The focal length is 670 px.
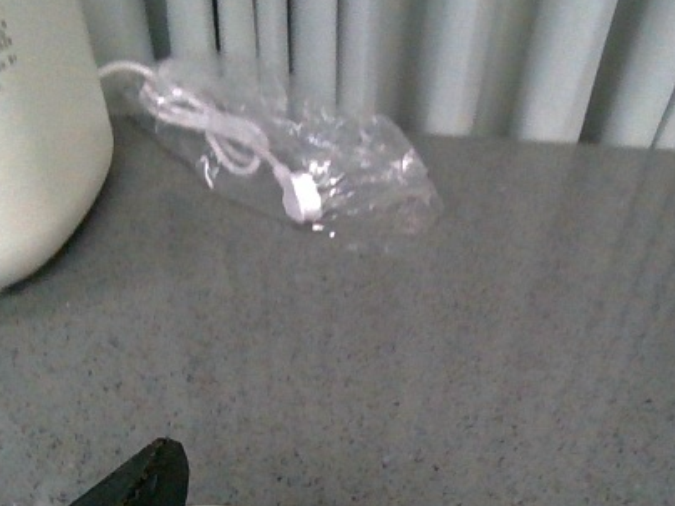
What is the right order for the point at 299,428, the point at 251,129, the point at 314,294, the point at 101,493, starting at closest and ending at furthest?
the point at 101,493 → the point at 299,428 → the point at 314,294 → the point at 251,129

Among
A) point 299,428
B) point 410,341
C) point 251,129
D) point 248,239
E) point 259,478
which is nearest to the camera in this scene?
point 259,478

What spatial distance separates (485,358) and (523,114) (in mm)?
307

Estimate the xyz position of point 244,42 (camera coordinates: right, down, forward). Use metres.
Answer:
(-0.072, -0.165, 0.547)

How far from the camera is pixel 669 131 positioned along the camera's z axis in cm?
59.7

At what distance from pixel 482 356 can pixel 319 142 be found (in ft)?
0.60

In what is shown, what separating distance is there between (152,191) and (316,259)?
142 millimetres

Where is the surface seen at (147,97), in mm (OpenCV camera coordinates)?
(-150, -123, 555)

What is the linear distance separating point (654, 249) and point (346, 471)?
29.7 cm

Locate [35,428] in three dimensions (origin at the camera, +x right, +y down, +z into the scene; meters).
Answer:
(-0.144, 0.085, 0.324)

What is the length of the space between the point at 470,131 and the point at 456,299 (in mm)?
244

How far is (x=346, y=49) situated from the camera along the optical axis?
55.6 centimetres

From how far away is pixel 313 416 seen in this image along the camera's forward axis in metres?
0.34

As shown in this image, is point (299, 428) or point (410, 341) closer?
point (299, 428)

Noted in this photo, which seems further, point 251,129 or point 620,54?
point 620,54

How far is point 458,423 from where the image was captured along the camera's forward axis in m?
0.33

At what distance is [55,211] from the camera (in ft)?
1.28

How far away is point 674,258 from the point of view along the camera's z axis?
46.2 centimetres

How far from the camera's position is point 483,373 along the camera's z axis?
363 millimetres

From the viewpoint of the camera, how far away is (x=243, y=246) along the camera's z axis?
0.45 m

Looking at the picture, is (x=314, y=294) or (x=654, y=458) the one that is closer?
(x=654, y=458)

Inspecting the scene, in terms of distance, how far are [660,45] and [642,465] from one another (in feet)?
1.26

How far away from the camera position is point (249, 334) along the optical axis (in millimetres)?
382
